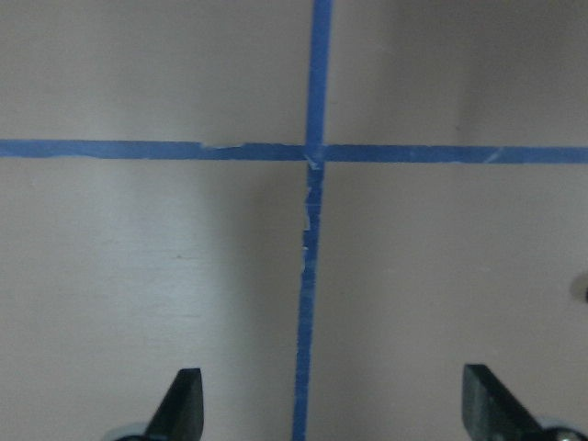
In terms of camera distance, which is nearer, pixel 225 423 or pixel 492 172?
pixel 492 172

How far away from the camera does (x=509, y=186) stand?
0.834 ft

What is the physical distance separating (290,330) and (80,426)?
0.166 m

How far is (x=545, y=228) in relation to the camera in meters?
0.264

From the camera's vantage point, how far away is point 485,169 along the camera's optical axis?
0.821 feet

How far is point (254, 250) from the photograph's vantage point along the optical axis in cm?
26.1

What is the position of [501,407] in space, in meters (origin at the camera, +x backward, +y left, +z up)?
(-0.117, -0.056, -0.051)

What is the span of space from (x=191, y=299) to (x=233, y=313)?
28 mm

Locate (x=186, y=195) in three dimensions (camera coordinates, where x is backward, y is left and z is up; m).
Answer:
(-0.248, 0.064, 0.016)

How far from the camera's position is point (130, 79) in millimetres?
226

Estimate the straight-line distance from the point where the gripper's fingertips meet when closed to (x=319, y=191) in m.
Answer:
0.118

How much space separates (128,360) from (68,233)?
0.306ft

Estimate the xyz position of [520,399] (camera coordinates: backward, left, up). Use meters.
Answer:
(-0.307, -0.162, -0.128)

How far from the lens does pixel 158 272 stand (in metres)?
0.263

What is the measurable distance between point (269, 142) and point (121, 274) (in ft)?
0.402

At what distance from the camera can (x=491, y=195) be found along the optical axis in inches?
10.05

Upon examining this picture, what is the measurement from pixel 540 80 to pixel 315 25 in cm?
12.8

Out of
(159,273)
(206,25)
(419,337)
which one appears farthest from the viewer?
(419,337)

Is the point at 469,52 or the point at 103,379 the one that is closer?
the point at 469,52

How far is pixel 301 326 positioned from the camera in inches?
11.02

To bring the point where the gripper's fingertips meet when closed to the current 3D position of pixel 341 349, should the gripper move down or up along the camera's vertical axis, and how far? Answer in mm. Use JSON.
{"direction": "down", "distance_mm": 28}

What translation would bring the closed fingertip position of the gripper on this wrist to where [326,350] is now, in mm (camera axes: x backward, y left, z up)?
(-127, -8, -29)

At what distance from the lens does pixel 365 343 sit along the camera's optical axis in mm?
286

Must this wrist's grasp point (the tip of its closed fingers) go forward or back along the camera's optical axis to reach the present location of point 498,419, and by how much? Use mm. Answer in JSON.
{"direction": "back", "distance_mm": 42}

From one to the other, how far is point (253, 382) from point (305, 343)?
1.86 inches

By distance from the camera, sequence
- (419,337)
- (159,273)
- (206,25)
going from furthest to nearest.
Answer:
(419,337), (159,273), (206,25)

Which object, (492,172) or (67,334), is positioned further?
(67,334)
